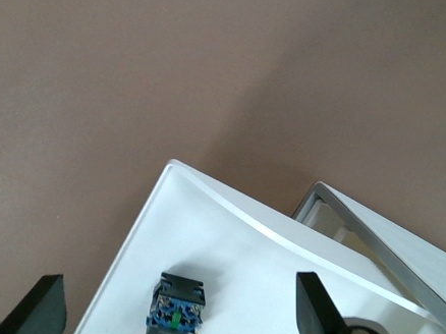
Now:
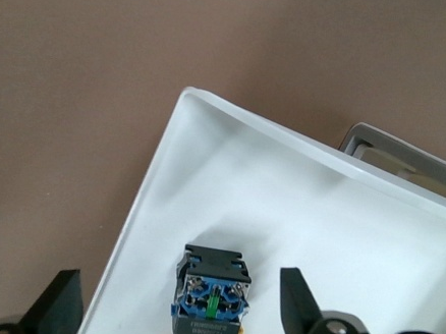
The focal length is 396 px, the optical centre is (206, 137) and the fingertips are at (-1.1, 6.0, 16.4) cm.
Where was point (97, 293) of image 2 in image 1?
[92, 303]
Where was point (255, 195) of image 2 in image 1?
[216, 240]
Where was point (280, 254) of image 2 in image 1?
[232, 285]
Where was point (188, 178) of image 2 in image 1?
[168, 225]
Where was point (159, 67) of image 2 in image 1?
[158, 124]
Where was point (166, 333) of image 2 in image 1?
out of view
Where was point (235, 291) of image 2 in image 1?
[193, 311]
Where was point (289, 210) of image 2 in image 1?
[241, 253]
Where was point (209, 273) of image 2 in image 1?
[175, 296]
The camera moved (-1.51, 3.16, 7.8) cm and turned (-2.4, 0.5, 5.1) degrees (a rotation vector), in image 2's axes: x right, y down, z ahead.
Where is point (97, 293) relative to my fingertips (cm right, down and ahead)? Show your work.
In image 1: (92, 303)
Lens distortion: small
Without the rotation = (92, 303) rotated by (2.4, -0.5, -5.1) degrees = (104, 294)
Shift in x = 104 − 97 = 7 px, too small to triangulate
Estimated depth ≈ 21.8 cm
Right of the camera = (x − centre x) × depth ÷ focal length = (97 − 206) × 21.8 ÷ 396 = -6.0 cm
Down from the camera = (y − centre y) × depth ÷ focal length = (293 − 137) × 21.8 ÷ 396 = 8.6 cm
Offset = (right, down, depth) − fingertips = (-6.0, 8.6, 21.8) − (-1.1, 6.0, 16.4) = (-4.9, 2.6, 5.4) cm
Between the fingers? no
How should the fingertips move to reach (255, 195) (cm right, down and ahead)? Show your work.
In image 1: (216, 240)
Lens distortion: small
Without the rotation = (216, 240) rotated by (2.4, -0.5, -5.1) degrees = (221, 221)
Shift in x = 221 − 255 = -34 px
Pixels from centre = 221 − 206 = 15 px
Depth = (focal length × move right − pixels from centre × move ahead) ÷ shift = (396 × (-1.51) − 15 × 7.8) ÷ (-34) = (-597.96 − 117) ÷ (-34) = -714.96 ÷ (-34) = 21.0 cm
Right of the camera = (x − centre x) × depth ÷ focal length = (255 − 206) × 21.0 ÷ 396 = 2.6 cm
Down from the camera = (y − centre y) × depth ÷ focal length = (195 − 137) × 21.0 ÷ 396 = 3.1 cm
Offset = (right, down, depth) − fingertips = (2.6, 3.1, 21.0) − (-1.1, 6.0, 16.4) = (3.7, -2.9, 4.6) cm
Between the fingers? no
